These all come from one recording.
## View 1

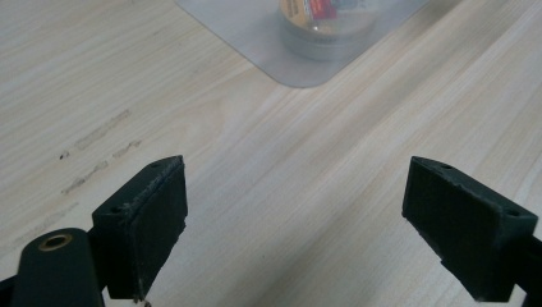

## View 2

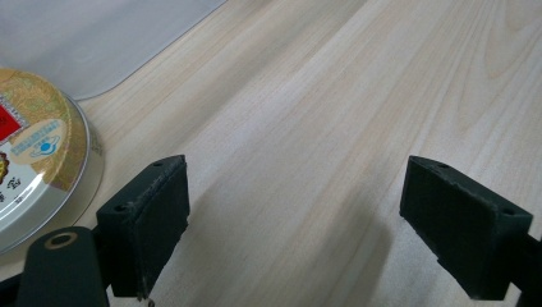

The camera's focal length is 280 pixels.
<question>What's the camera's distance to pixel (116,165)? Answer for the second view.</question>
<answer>Maybe 0.12 m.</answer>
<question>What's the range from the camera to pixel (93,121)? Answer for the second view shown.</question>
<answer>It's 0.12 m away.</answer>
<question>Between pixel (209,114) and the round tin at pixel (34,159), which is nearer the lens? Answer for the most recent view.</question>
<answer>It looks like the round tin at pixel (34,159) is nearer.</answer>
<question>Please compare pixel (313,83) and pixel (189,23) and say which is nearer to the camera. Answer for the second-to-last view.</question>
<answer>Pixel (313,83) sits closer.</answer>
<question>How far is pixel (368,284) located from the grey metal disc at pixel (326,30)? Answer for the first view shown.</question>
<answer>0.18 m</answer>
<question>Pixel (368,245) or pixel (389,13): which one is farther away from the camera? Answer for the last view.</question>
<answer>Pixel (389,13) is further away.</answer>
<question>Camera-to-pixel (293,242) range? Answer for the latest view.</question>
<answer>Approximately 0.11 m.</answer>
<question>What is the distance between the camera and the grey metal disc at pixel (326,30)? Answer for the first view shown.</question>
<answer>Estimated at 0.22 m.</answer>
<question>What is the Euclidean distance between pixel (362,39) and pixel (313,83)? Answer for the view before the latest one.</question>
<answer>That's roughly 0.06 m.</answer>
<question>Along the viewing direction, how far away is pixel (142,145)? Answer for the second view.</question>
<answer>Depth: 0.12 m.</answer>
